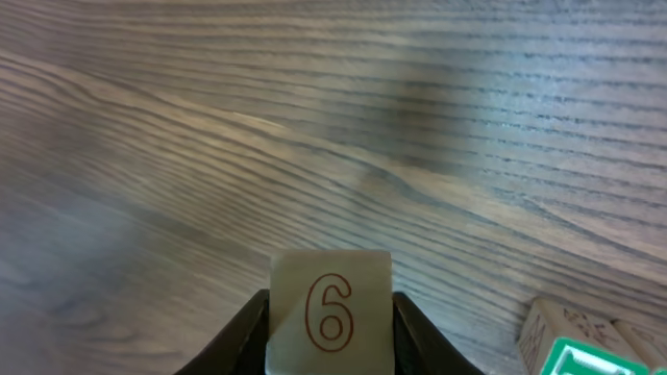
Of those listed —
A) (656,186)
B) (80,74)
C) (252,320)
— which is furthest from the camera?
(80,74)

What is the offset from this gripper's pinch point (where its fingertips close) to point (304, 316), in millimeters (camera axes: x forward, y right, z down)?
(-12, -6, -3)

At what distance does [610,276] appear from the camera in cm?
14.1

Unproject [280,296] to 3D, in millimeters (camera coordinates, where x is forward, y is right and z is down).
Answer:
(85, -13, 28)

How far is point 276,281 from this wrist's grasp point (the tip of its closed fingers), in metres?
0.02

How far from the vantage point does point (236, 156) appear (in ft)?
0.60

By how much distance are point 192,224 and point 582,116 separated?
202 millimetres

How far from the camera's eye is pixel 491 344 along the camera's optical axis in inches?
6.34

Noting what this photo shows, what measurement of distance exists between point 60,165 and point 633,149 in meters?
0.31

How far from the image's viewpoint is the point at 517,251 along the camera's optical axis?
150mm

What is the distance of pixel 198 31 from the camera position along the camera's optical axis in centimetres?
17.8

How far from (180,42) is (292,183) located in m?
0.10

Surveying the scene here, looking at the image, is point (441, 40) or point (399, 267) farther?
point (399, 267)

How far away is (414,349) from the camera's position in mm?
68

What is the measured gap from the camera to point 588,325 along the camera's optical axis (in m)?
0.14

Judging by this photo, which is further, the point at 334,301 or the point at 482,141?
the point at 482,141

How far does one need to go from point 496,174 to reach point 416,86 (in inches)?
2.06

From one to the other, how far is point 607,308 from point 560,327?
0.107 ft

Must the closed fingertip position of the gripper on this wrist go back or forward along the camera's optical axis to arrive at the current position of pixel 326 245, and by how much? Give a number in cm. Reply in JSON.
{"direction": "forward", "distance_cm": 8.3}

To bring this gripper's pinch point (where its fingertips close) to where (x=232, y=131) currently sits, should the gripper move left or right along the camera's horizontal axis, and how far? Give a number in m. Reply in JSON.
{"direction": "left", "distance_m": 0.052}

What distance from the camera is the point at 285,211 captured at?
18.1 cm

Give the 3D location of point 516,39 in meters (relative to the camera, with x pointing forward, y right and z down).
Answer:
(0.136, 0.076, -0.060)

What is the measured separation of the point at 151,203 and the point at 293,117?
10.9cm

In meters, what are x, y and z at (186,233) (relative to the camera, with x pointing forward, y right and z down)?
(0.204, -0.087, 0.029)

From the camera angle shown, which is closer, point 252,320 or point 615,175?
point 252,320

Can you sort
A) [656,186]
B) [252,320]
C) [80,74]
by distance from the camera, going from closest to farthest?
1. [252,320]
2. [656,186]
3. [80,74]

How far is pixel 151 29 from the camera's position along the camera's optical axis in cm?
18.6
